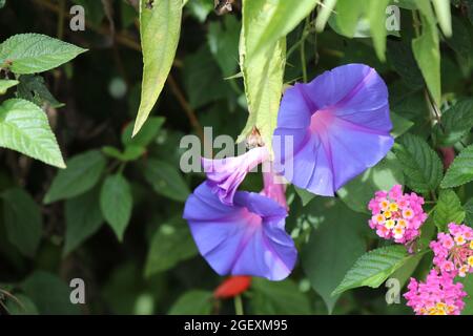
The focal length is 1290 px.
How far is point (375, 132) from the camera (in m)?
0.679
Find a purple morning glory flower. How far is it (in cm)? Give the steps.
Location: (332, 128)
Opposite edges: (290, 181), (376, 72)
Apparent size = √((376 - 290)² + (181 - 72)²) = 139 px
Real size ≈ 7.3 cm
Depth = focal length × real size / apparent size = 1290 × 7.3 / 139 = 67.7 cm
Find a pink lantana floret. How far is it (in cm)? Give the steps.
Location: (396, 214)
Opposite edges: (372, 198), (419, 232)
Apparent size = √((419 - 372)² + (232 - 198)²) = 58 px
Real size ≈ 3.0 cm
Depth = focal length × real size / apparent size = 1290 × 3.0 / 58 = 66.7 cm
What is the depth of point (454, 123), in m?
0.723
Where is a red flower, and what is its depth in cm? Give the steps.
Location: (232, 287)
Opposite edges: (213, 295), (250, 278)
Apparent size = √((250 - 213)² + (295 - 278)²) = 41 px
Real size ≈ 2.8 cm
Depth = focal length × real size / apparent size = 1290 × 2.8 / 41 = 88.1 cm
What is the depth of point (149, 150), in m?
0.903
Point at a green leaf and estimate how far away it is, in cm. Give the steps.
Location: (331, 246)
Opposite edges: (328, 311), (338, 201)
Apparent size = √((338 - 328)² + (311 - 201)²) = 110 px
Real size ≈ 6.6 cm
Depth = focal length × real size / apparent size = 1290 × 6.6 / 110 = 77.4 cm
